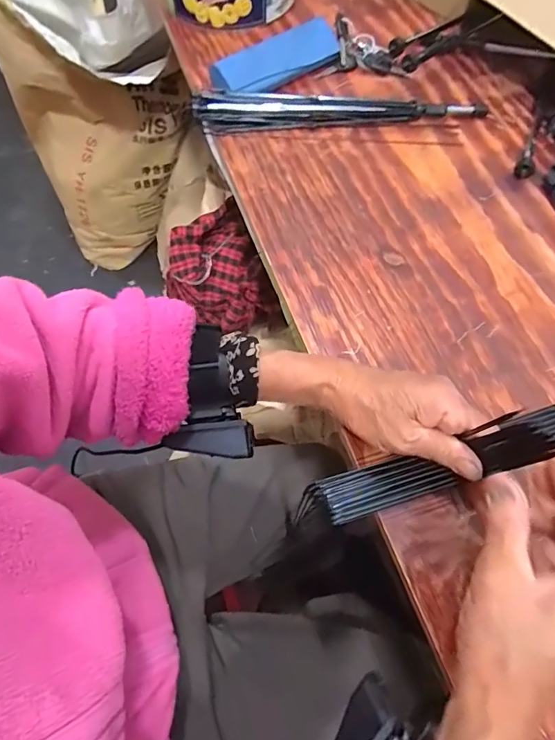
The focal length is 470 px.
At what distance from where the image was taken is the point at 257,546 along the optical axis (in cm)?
60.9

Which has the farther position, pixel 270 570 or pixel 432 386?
pixel 270 570

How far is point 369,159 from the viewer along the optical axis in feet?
1.722

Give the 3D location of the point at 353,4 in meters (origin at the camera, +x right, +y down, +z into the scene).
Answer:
(0.110, -0.526, 0.643)

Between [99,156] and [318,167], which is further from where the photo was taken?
[99,156]

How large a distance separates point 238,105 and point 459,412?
1.402ft

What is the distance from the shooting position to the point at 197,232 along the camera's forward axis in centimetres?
65.2

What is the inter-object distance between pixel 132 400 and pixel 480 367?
303mm

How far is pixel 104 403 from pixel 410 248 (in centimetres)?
33.3

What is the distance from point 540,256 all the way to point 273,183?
0.948ft

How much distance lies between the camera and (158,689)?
15.67 inches

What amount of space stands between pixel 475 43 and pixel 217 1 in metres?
0.348

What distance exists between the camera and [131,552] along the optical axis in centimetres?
44.0

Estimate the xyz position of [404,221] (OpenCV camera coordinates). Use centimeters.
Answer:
(13.3, -15.7, 48.8)

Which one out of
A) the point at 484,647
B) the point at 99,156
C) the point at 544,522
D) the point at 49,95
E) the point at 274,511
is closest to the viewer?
the point at 484,647

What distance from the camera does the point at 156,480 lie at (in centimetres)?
58.3

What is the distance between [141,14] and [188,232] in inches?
19.02

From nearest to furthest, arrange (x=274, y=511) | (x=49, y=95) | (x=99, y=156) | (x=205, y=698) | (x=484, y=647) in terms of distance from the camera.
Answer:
(x=484, y=647) < (x=205, y=698) < (x=274, y=511) < (x=49, y=95) < (x=99, y=156)

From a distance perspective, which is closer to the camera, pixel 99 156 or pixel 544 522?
pixel 544 522

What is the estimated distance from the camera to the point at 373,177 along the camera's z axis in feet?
1.684

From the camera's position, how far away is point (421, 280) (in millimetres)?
462

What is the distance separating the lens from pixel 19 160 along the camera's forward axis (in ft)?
4.956

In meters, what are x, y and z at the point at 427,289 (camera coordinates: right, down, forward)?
(0.146, -0.079, 0.457)
